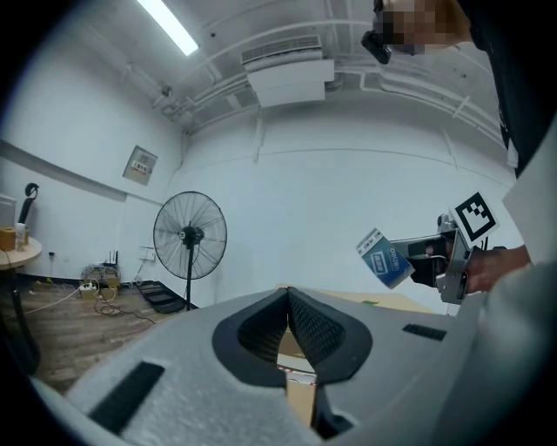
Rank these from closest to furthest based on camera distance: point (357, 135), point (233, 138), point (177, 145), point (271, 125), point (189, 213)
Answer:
1. point (189, 213)
2. point (357, 135)
3. point (271, 125)
4. point (233, 138)
5. point (177, 145)

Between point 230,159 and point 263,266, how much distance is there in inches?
57.84

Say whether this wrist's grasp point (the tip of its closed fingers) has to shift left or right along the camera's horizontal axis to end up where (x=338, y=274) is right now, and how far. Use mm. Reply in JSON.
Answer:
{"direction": "right", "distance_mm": 486}

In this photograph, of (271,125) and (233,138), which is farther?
(233,138)

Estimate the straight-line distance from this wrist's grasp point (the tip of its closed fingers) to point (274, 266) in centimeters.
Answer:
116.0

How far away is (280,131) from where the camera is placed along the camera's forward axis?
151.1 cm

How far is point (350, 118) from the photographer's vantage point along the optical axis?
50.16 inches

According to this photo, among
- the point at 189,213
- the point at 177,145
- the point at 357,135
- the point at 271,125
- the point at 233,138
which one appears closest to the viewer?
the point at 189,213

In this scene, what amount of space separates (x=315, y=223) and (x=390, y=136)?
1387mm

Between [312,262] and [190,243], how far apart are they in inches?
43.45

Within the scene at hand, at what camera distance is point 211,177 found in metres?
1.695

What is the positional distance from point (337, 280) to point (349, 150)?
1308mm

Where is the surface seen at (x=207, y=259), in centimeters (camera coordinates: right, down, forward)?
(-67.0, 33.4, 108.5)

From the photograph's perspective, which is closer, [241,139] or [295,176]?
[295,176]

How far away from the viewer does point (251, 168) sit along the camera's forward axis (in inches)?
59.44

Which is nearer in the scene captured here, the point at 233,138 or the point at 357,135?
the point at 357,135

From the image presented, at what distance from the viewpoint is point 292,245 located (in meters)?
1.196

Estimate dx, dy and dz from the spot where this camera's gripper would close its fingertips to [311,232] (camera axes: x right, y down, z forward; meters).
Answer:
(0.263, 0.034, 1.061)

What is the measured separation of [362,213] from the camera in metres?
1.066

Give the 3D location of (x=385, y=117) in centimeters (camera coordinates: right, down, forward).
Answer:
(134.8, -135.8, 114.2)

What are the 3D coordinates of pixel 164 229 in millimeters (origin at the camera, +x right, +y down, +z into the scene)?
(-985, 59, 892)

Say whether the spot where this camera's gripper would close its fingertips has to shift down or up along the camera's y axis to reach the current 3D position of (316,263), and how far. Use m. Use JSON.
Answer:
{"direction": "down", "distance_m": 0.307}

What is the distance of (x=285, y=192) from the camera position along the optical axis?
1321 millimetres

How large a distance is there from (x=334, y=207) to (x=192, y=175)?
2.163 meters

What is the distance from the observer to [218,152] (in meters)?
1.771

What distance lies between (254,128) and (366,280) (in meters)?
2.283

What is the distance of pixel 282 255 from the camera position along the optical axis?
1.206 meters
